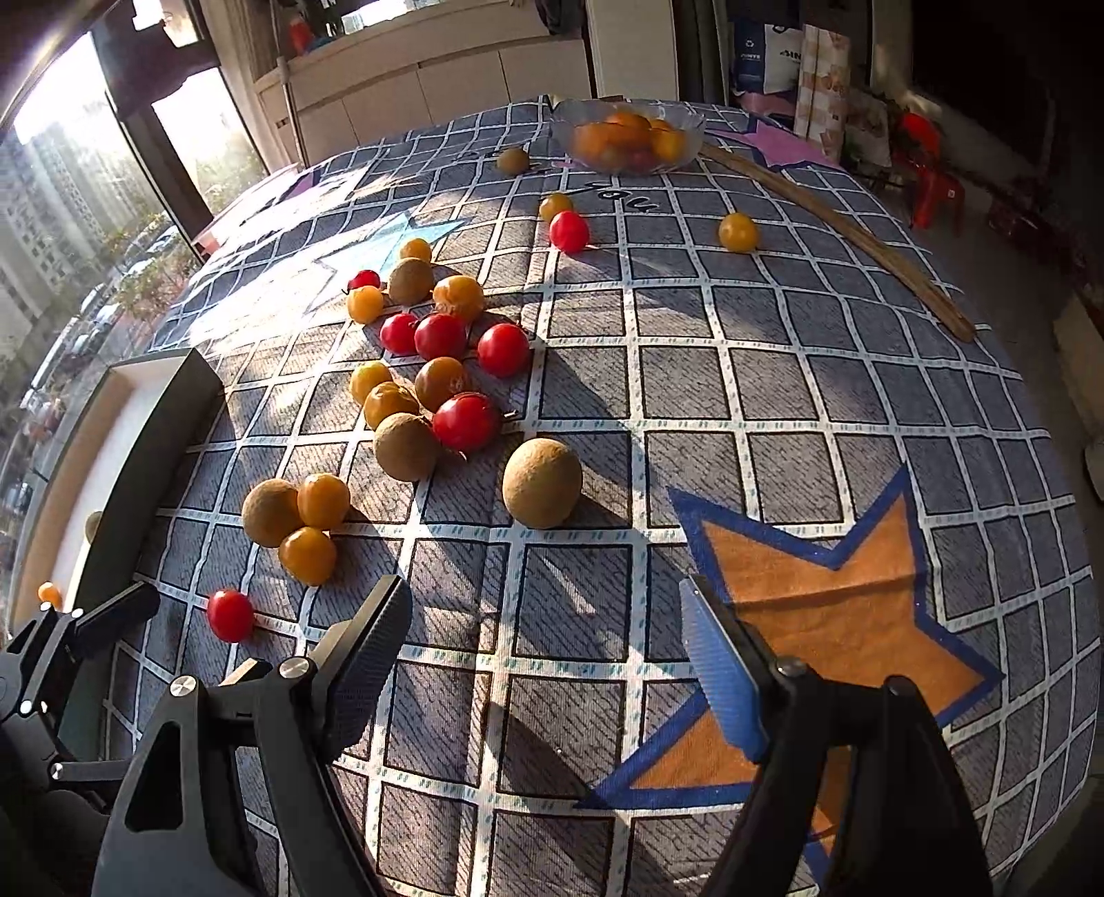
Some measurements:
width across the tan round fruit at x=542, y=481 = 23 millimetres
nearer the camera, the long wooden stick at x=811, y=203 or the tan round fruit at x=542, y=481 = The tan round fruit
